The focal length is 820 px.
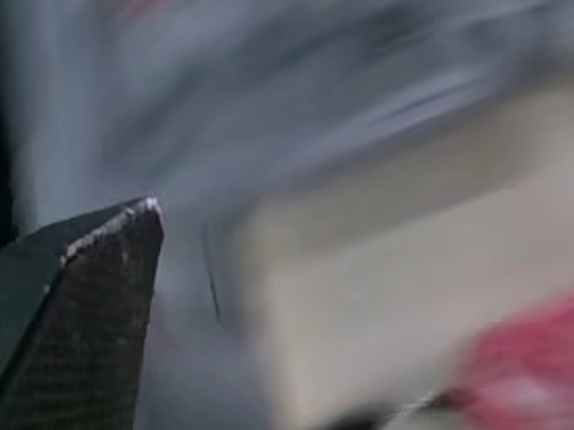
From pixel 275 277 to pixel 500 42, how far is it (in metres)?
0.08

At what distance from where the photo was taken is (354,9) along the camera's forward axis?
0.660 feet

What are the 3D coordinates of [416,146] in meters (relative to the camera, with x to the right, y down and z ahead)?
(0.032, -0.017, 0.196)

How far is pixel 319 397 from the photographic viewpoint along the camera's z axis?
0.19 m

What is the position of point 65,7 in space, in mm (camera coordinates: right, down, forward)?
(-62, -59, 235)

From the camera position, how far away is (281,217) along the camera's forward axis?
20.6cm

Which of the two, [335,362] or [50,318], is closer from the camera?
[50,318]

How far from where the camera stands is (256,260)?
20.5 cm

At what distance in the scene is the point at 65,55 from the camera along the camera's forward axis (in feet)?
0.75

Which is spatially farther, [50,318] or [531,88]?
[531,88]

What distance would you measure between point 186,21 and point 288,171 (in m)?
0.06

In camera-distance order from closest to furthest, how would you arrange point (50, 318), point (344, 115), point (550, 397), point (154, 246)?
point (50, 318) < point (154, 246) < point (550, 397) < point (344, 115)

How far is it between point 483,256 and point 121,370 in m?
0.11

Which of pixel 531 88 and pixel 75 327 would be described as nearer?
pixel 75 327

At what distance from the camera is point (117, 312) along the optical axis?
0.294 feet

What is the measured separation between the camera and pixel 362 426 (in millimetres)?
185

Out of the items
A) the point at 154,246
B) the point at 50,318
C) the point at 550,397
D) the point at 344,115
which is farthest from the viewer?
the point at 344,115

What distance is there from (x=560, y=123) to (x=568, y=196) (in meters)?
0.02

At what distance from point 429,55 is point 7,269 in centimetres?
13.3

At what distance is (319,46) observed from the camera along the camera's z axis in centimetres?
20.7

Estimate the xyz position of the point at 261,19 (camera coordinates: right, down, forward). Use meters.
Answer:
(-0.006, -0.050, 0.208)

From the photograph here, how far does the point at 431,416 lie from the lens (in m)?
0.18

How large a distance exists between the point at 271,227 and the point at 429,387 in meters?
0.06
